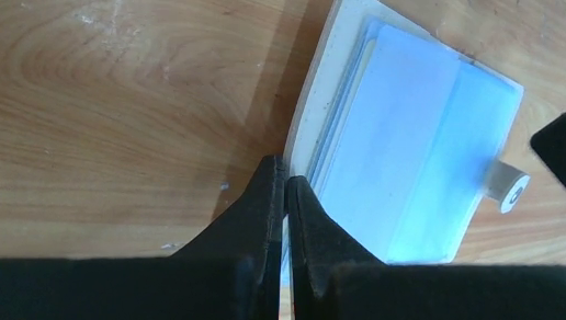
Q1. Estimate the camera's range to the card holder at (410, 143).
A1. approx. 196 millimeters

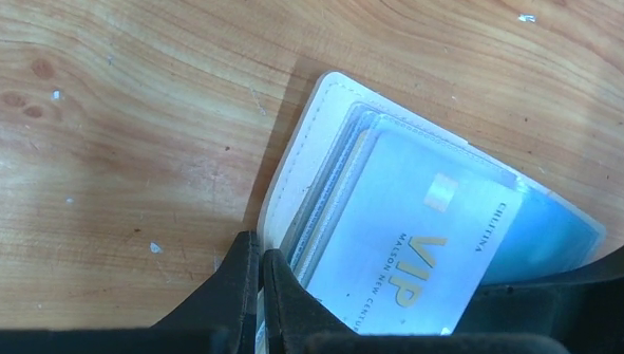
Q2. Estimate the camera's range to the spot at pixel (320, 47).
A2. approx. 152 millimeters

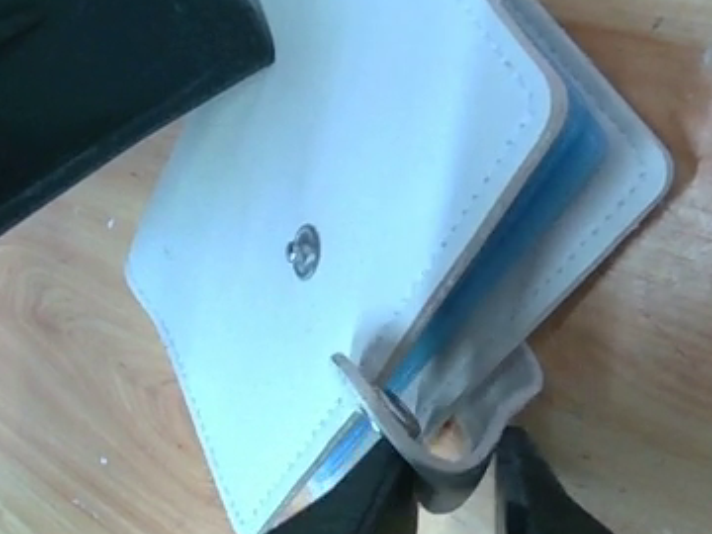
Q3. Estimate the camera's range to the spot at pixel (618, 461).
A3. approx. 134 millimeters

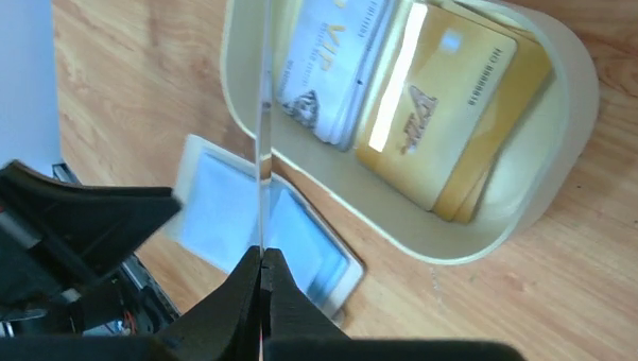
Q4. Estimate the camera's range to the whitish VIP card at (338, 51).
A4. approx. 250 millimeters

